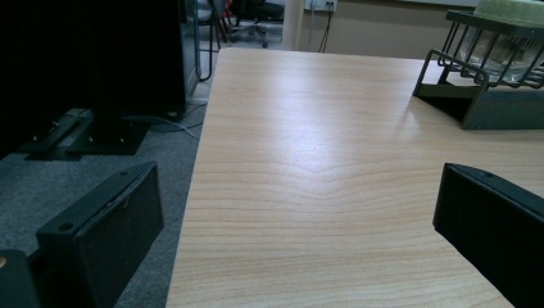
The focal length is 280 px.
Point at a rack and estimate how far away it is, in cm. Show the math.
Location: (495, 104)
Edges: (478, 17), (478, 128)
Size in the image = 128 - 17 = 111 px
Physical size: about 11.2 cm
Depth = focal length * physical size / size in the image = 280 * 11.2 / 111 = 28.3 cm
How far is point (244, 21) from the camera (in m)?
3.561
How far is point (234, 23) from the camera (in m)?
3.527
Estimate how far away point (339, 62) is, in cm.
47.2
